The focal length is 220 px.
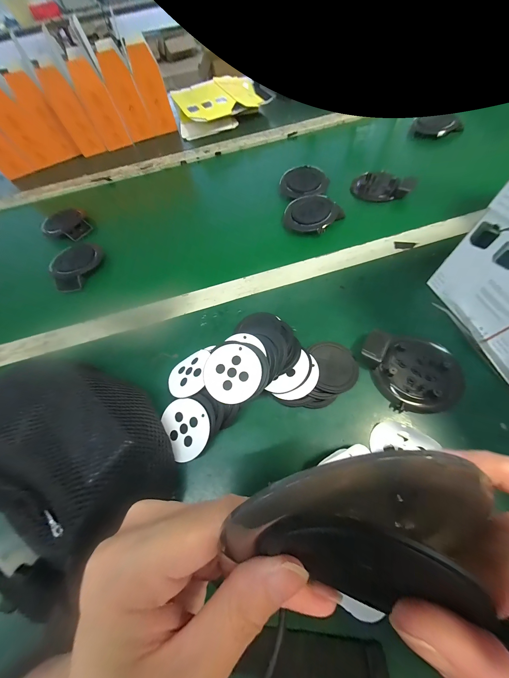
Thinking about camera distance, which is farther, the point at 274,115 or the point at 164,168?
the point at 274,115

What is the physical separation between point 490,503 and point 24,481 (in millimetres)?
281

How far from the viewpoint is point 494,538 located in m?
0.061

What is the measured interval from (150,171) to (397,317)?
23.94 inches

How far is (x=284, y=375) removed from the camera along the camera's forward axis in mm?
246

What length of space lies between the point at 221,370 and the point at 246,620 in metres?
0.179

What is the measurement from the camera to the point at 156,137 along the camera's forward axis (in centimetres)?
58.1

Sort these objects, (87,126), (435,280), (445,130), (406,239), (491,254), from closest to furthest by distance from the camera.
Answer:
(491,254), (435,280), (406,239), (445,130), (87,126)

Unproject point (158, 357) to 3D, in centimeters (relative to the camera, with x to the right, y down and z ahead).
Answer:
(-12.5, 2.4, 28.7)

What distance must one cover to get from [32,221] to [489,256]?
2.676 feet

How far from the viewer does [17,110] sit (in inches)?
19.00

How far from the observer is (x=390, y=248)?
33.6 cm

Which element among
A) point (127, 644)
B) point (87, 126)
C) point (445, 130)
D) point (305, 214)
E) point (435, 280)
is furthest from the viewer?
point (87, 126)

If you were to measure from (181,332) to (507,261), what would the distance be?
362 millimetres

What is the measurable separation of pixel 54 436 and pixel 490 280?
444 millimetres

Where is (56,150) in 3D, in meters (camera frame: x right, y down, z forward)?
(-0.494, -0.471, 0.552)

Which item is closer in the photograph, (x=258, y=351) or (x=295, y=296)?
(x=258, y=351)

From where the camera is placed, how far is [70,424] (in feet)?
0.651

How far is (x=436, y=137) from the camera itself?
0.490 m

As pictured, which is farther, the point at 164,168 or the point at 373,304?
the point at 164,168

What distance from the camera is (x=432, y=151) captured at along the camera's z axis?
0.485 m

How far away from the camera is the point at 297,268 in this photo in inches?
13.21

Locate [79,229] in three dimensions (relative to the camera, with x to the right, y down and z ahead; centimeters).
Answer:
(-34.6, -21.7, 43.9)
